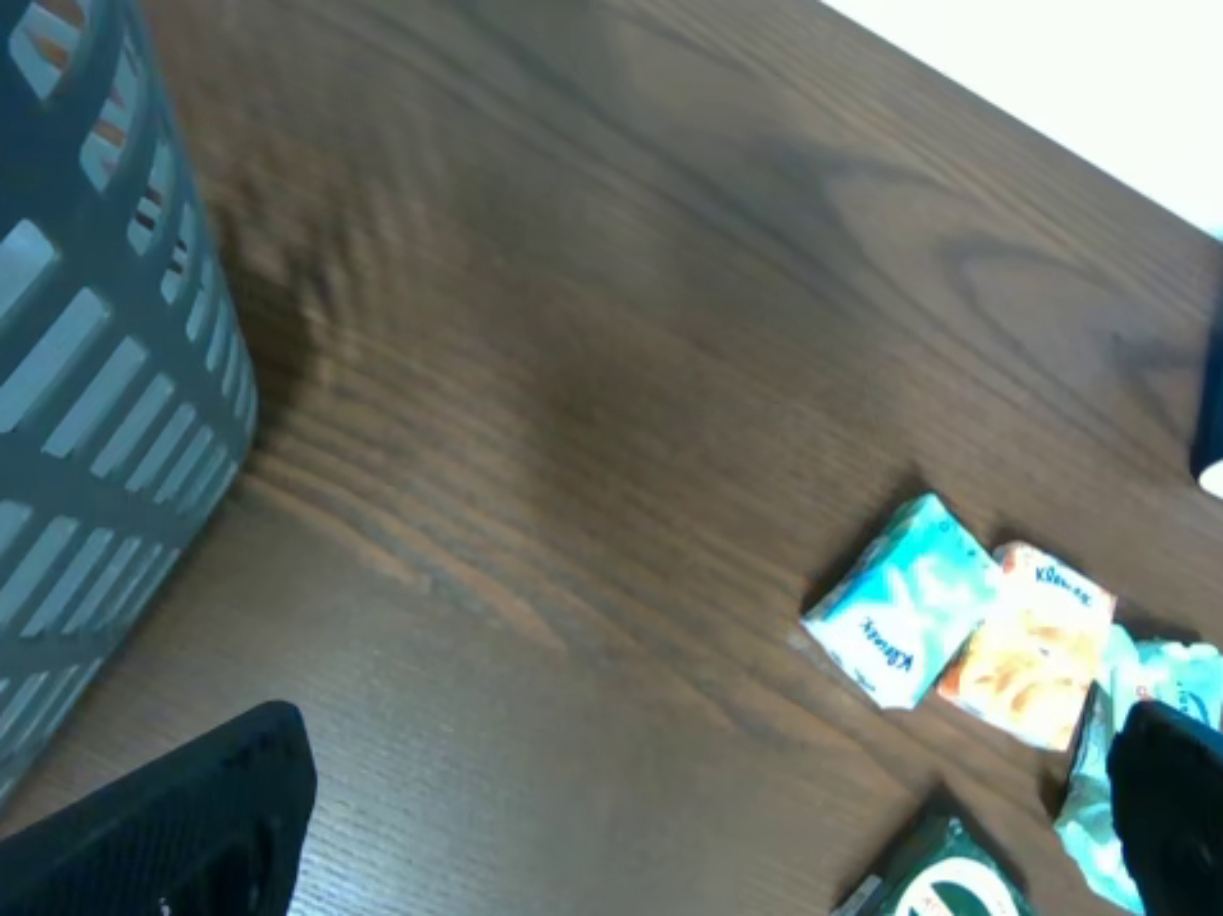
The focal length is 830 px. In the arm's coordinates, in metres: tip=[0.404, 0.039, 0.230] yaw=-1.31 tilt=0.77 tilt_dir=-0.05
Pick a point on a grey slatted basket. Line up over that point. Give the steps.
Grey slatted basket: pixel (65, 356)
Going straight down, the gripper lands at: (520, 702)
Gap right in the image: about -0.103 m
Gap up in the image: about 0.066 m
Image right, in the arm's axes = (cos(yaw), sin(yaw)) = (cos(-1.31), sin(-1.31)) = (0.258, -0.966)
Image up, in the arm's axes = (-sin(yaw), cos(yaw)) = (0.966, 0.258)
Move = gap right * image right + gap up * image up = -0.103 * (0.258, -0.966) + 0.066 * (0.966, 0.258) = (0.037, 0.117) m
New position = tip + move = (0.404, 0.039) + (0.037, 0.117) = (0.441, 0.156) m
Distance to move = sqrt(0.037^2 + 0.117^2) = 0.123 m
Lined up to begin with (within 0.02 m)? 0.123 >= 0.02, so no
